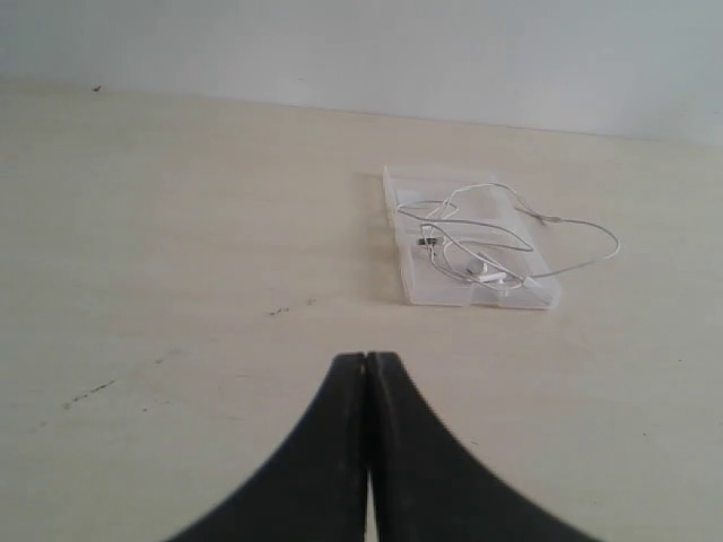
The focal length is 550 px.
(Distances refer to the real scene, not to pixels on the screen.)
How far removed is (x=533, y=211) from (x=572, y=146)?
0.181 metres

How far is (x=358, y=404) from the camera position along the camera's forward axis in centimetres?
9.3

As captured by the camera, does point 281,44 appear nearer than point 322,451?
No

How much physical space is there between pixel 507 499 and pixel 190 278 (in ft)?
1.169

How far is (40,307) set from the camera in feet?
1.172

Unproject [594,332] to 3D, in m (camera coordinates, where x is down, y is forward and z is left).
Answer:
(0.061, 0.396, -0.166)

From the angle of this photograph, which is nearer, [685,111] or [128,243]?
[128,243]

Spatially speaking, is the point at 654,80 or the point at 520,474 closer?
the point at 520,474

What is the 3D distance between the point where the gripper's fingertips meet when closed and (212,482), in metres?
0.192

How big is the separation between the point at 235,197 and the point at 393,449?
1.412ft

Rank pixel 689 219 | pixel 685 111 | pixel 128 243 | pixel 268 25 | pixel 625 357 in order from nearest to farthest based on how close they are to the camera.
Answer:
pixel 625 357, pixel 128 243, pixel 689 219, pixel 268 25, pixel 685 111

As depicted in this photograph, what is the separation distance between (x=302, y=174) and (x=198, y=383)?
0.259 metres

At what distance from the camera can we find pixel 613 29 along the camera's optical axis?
61.5 cm

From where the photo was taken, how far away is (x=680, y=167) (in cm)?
64.1

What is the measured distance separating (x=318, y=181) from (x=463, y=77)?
9.45 inches

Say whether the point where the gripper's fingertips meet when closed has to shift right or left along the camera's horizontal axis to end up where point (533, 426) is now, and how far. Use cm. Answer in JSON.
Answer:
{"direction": "right", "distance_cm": 9.9}

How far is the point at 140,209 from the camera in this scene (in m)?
0.456

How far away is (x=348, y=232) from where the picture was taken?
18.22 inches

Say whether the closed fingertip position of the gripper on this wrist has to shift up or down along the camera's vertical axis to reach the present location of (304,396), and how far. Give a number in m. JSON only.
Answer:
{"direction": "down", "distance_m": 0.056}

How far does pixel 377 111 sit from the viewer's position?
0.669 metres

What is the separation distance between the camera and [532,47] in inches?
24.62

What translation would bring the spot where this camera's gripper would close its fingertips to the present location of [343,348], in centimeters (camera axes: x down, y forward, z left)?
(3.4, 23.8, 1.2)

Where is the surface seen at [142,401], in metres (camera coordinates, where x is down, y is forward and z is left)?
(0.086, 0.309, 0.119)

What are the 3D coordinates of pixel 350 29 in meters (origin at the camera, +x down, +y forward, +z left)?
(-0.235, 0.608, 0.009)

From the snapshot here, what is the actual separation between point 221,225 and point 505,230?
24.3 cm

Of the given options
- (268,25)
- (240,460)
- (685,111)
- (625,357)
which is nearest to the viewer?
(240,460)

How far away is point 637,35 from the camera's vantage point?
61.9 cm
